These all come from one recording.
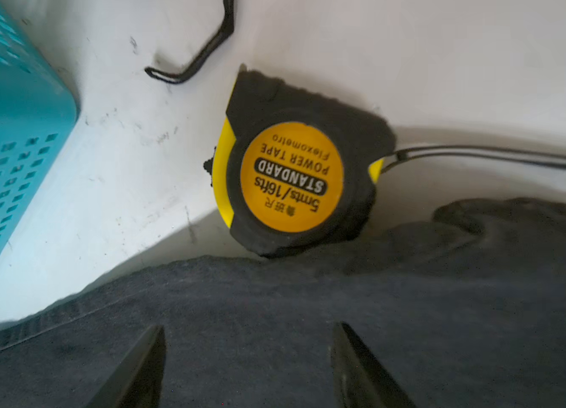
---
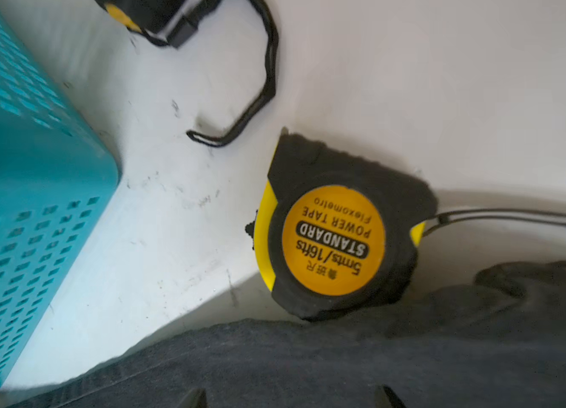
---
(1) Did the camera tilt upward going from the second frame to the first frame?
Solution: no
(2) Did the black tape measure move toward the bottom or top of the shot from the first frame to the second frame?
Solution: bottom
